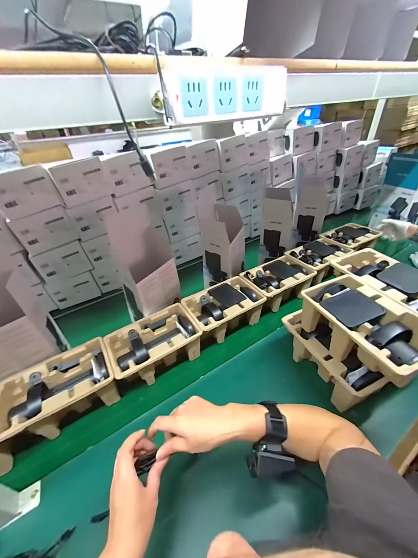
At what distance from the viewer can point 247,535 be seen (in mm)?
384

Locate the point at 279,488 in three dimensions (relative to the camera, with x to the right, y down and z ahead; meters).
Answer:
(0.126, 0.373, 0.400)

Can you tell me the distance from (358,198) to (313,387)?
4.414ft

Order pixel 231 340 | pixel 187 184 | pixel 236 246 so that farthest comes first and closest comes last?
pixel 187 184 > pixel 236 246 > pixel 231 340

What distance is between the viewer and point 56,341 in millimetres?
600

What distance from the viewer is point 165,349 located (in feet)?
1.823

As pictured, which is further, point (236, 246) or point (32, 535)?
point (236, 246)

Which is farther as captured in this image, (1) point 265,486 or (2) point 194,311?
(2) point 194,311

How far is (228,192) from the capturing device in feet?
3.320

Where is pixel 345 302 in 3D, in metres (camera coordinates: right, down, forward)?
(0.293, 0.050, 0.482)

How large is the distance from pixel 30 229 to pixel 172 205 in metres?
0.466

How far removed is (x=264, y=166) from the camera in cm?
109.3

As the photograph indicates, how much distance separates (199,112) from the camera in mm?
262

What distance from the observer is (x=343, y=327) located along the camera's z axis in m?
0.420

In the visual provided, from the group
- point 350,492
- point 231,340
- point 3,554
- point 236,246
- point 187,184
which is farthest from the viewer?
point 187,184

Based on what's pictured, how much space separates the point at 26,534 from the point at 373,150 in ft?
6.693

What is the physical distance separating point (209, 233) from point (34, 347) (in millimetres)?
554

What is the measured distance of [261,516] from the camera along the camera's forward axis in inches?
15.41

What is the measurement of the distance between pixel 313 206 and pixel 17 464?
1.199 meters

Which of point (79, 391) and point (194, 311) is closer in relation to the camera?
point (79, 391)

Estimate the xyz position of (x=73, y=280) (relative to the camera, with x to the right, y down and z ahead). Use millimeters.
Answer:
(-488, 7, 810)

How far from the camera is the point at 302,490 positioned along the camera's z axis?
0.384m

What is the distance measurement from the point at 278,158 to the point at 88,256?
0.977m
